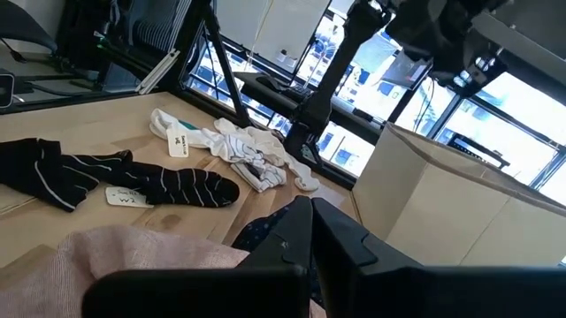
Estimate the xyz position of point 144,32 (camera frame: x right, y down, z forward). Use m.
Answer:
(-1.227, -1.085, 2.413)

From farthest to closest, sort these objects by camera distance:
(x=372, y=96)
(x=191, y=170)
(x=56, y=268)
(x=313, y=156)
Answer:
(x=372, y=96) > (x=313, y=156) > (x=191, y=170) > (x=56, y=268)

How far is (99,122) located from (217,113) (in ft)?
1.09

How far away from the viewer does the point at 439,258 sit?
0.48 meters

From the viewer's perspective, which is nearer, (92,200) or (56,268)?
(56,268)

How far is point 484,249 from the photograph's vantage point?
46.5cm

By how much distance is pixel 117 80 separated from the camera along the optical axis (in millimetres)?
2652

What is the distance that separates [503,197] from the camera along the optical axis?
17.08 inches

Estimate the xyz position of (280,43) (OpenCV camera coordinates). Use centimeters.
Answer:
(-9.9, -137.7, 338.7)

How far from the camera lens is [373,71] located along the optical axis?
3263 millimetres

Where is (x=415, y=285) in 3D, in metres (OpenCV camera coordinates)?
(0.017, 0.017, 0.038)

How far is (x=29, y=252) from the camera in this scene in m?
0.23

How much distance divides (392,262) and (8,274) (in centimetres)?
28.2

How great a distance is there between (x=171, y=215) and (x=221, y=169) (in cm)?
17.7

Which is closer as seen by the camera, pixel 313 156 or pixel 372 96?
pixel 313 156

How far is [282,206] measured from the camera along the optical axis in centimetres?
51.3

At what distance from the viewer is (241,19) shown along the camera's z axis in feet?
11.18

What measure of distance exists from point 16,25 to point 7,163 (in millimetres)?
1424

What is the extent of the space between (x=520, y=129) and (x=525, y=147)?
22.7cm

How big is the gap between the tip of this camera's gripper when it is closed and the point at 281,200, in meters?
0.42

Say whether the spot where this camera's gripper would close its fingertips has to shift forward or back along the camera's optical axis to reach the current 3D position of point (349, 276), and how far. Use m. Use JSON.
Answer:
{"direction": "back", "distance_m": 0.046}

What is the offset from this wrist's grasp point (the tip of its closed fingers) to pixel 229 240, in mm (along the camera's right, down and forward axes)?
(-86, 84, 254)

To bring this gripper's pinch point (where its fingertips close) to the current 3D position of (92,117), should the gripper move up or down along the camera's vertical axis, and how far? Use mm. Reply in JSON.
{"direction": "up", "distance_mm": 87}

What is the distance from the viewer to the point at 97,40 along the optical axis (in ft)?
2.46

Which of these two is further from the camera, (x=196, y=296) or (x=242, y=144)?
(x=242, y=144)

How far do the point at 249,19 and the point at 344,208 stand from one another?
3316 mm

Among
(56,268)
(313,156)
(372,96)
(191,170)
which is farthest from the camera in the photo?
(372,96)
